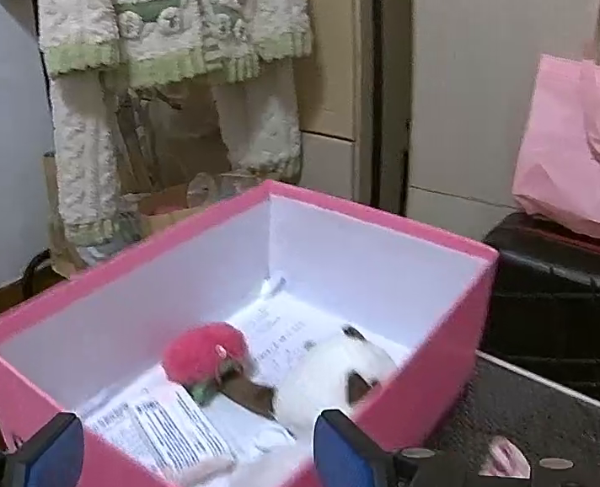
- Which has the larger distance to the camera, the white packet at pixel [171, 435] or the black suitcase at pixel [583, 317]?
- Farther: the black suitcase
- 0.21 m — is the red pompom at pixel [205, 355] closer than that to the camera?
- No
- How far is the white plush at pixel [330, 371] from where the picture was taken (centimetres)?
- 37.3 cm from the camera.
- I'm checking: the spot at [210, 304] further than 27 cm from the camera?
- Yes
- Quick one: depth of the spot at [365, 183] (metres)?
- The camera is 1.453 m from the spot at [365, 183].
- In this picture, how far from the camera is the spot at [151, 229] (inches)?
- Approximately 50.4 in.
